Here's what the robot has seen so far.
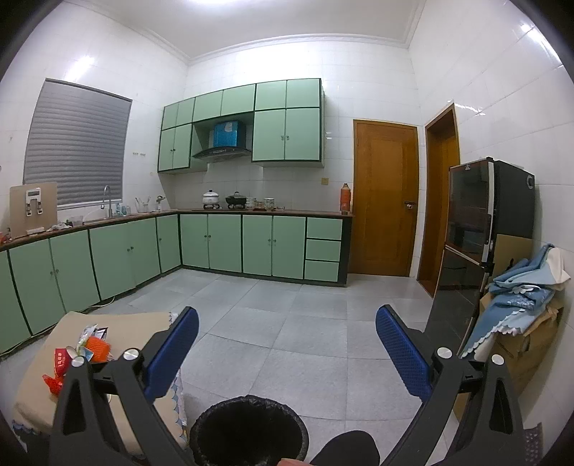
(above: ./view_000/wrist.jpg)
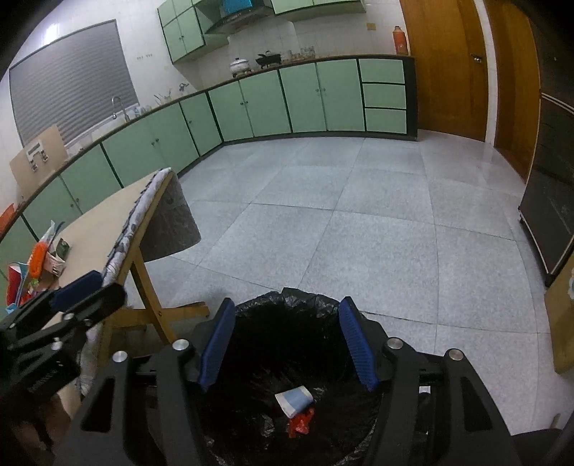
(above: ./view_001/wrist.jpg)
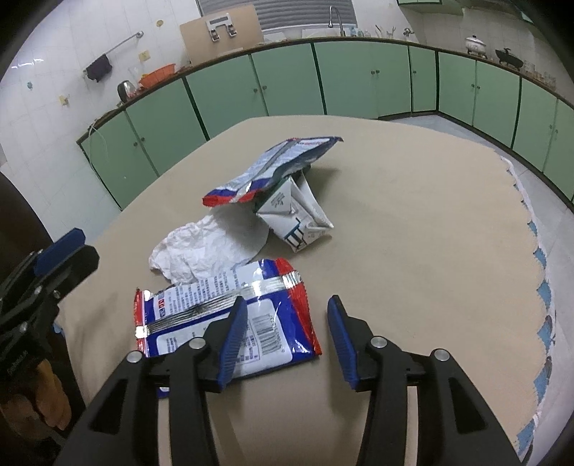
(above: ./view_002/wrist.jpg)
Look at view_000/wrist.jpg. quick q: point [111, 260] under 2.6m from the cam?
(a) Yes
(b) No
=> (a) Yes
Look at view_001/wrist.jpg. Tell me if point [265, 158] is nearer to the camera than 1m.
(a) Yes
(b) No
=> (b) No
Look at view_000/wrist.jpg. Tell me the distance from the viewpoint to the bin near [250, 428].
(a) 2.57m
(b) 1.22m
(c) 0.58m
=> (c) 0.58m
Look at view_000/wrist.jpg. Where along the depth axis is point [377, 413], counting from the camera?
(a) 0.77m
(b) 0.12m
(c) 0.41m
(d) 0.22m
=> (a) 0.77m
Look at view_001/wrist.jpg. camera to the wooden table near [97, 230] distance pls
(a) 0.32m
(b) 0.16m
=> (a) 0.32m
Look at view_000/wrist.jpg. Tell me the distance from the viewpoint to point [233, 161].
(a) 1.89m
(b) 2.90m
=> (b) 2.90m
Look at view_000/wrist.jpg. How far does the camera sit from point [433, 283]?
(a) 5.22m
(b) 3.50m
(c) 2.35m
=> (c) 2.35m
